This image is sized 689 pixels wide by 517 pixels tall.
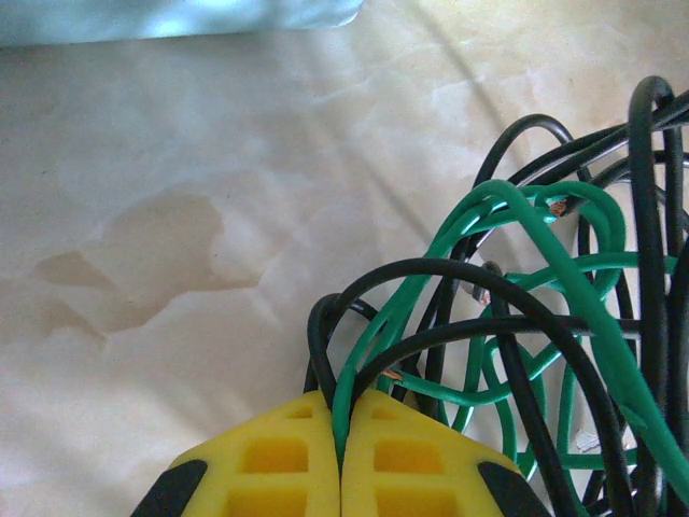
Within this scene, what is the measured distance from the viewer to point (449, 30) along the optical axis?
13.0cm

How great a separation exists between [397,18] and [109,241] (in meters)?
0.10

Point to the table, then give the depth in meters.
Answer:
[162, 269], 0.096 meters

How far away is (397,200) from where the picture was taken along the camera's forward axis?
0.12 meters

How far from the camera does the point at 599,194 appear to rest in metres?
0.09

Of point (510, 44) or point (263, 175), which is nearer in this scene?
point (263, 175)

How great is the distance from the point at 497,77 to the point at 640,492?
0.12 metres

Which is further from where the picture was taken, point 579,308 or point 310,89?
point 310,89

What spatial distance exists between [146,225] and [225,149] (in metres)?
0.03

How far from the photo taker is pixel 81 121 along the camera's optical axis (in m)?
0.10

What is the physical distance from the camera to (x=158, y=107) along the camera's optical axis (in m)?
0.10

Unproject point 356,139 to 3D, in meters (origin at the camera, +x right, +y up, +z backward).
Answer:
(0.005, 0.033, -0.115)

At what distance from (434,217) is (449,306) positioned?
29mm

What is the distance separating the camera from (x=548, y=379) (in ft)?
0.40

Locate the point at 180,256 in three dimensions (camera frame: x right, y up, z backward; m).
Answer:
(-0.036, 0.001, -0.098)

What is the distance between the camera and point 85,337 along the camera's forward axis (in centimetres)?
9.0

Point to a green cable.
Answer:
[554, 254]

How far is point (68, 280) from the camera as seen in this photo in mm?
91
